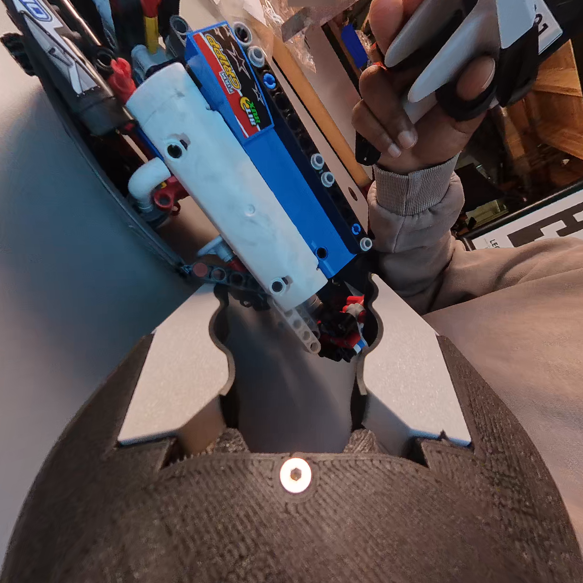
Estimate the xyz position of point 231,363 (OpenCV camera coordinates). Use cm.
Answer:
(-1.8, 2.2, 7.9)

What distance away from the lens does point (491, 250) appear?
0.37 meters

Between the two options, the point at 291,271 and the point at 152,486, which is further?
the point at 291,271

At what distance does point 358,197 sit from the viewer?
597 mm

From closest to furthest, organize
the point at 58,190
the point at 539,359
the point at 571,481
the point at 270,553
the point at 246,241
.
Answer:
1. the point at 270,553
2. the point at 246,241
3. the point at 58,190
4. the point at 571,481
5. the point at 539,359

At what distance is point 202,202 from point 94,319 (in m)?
0.08

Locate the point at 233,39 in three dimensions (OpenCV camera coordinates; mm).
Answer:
(-21, -94, 100)

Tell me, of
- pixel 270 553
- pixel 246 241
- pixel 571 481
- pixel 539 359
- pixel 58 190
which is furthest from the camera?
pixel 539 359

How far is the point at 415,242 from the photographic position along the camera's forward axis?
0.31 meters

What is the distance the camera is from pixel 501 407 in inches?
2.56

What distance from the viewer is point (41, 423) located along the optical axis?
0.320 feet

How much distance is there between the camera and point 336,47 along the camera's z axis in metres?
2.16

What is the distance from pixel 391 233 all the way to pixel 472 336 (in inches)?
5.72

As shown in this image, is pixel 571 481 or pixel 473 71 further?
pixel 571 481

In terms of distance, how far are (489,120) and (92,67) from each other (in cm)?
688.4

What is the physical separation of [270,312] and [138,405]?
0.15 m

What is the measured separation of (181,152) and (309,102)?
0.59m

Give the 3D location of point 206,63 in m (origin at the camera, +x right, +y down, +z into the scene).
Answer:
(-0.029, -0.079, 0.093)

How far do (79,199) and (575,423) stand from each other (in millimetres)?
360

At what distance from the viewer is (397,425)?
2.45 inches

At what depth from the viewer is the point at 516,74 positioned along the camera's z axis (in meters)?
0.15

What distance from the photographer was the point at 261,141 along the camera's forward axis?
0.11m

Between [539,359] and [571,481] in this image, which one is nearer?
[571,481]
